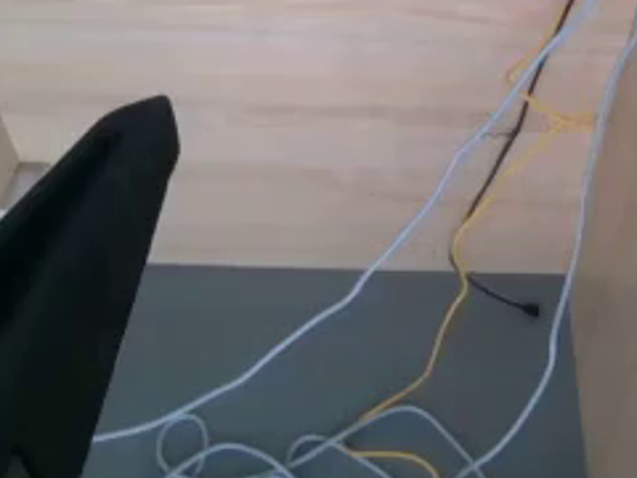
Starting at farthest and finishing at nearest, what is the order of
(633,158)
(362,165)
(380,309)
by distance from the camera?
1. (380,309)
2. (362,165)
3. (633,158)

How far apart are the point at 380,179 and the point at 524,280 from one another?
0.28 m

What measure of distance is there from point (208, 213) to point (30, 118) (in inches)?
10.27

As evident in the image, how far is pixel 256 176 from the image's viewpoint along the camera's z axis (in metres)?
1.21

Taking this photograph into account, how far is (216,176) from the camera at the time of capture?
4.000ft

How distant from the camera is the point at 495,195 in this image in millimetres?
1176

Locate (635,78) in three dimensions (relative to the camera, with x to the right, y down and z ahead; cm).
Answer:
(34.6, -17.3, 92.7)

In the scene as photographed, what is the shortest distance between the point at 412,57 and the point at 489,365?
45.0cm

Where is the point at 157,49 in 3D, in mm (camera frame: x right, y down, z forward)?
(-182, -220, 1058)

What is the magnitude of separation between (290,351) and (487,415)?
282 mm

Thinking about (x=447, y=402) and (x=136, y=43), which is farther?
(x=447, y=402)

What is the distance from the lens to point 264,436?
47.16 inches

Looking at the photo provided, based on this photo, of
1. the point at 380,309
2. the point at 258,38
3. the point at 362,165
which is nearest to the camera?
the point at 258,38

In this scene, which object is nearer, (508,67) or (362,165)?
(508,67)

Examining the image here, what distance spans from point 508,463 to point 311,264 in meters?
0.41

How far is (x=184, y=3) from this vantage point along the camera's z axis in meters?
1.00

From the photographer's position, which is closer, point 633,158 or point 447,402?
point 633,158

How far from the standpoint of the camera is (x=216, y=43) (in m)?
1.04

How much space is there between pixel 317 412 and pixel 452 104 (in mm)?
443

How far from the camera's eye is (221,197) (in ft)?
4.11

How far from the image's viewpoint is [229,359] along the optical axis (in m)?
1.27

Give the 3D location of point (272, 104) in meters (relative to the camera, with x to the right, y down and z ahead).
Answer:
(-0.053, -0.163, 1.105)

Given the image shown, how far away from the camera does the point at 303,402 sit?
121.9cm
